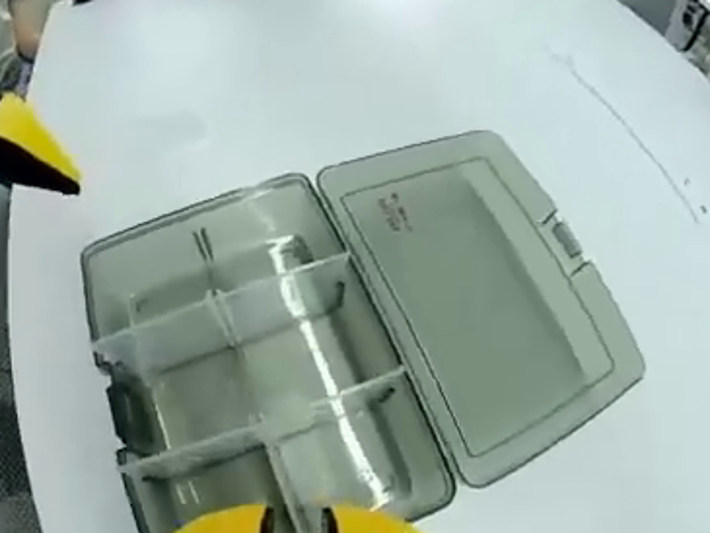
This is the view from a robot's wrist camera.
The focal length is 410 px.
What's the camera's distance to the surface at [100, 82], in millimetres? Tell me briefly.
About 311 millimeters from the camera.

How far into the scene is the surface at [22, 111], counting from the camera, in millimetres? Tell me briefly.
105 millimeters.

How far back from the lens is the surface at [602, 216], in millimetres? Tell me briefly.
Around 282 millimeters.

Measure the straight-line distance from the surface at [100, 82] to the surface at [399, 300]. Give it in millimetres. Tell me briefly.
Just about 350 millimeters.

